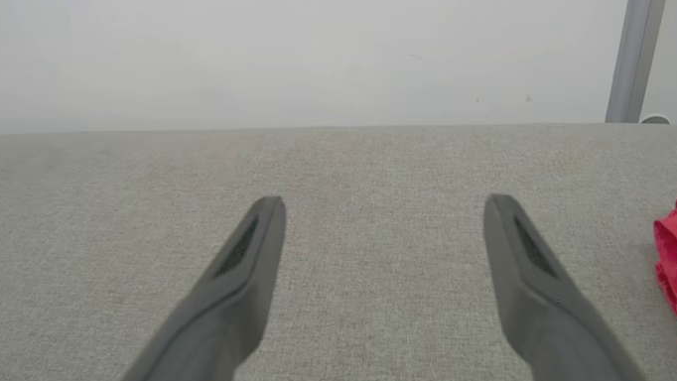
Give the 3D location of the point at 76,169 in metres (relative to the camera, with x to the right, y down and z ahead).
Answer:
(-0.236, -0.020, 0.462)

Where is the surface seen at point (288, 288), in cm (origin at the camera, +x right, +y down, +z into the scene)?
(-2.8, 5.7, 30.4)

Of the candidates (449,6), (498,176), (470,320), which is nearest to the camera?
(470,320)

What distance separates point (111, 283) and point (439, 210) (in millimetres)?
219

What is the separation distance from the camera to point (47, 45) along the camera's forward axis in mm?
652

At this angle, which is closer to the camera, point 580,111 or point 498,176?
point 498,176

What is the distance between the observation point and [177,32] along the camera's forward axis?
62.4cm

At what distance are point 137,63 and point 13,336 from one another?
0.439 metres

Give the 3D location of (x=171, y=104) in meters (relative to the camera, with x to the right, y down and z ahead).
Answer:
(-0.229, -0.119, 0.686)

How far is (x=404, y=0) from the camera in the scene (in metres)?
0.567

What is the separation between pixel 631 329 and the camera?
0.847ft

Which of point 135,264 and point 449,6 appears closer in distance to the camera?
point 135,264

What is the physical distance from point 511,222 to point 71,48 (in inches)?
27.75

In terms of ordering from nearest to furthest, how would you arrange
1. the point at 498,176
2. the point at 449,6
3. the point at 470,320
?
the point at 470,320
the point at 498,176
the point at 449,6

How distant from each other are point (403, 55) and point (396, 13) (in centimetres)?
5.5

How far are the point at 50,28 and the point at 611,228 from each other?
0.684 meters

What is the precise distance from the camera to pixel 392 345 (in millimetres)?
267

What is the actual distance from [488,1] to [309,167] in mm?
321

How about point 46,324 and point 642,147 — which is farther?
point 642,147

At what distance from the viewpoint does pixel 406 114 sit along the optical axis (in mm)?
656

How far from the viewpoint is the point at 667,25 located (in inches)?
21.89

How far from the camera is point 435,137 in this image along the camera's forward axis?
1.459ft

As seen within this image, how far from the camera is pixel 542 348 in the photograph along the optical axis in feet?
0.252
